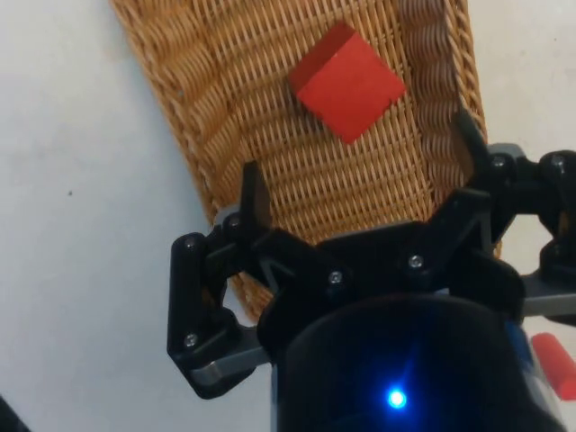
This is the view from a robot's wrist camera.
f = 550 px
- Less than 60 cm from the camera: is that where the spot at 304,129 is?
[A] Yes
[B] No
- [A]
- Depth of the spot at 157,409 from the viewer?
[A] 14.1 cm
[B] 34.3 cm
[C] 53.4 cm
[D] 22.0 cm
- [C]
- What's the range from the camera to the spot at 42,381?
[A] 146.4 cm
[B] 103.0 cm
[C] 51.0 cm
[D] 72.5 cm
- [C]
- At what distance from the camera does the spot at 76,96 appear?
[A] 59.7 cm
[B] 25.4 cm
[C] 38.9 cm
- [C]
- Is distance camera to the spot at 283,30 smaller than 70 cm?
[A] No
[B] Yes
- [B]
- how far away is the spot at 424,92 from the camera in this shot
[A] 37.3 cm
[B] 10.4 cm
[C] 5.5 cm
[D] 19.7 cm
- [A]
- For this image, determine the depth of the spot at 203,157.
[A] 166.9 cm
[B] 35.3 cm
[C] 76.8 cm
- [B]
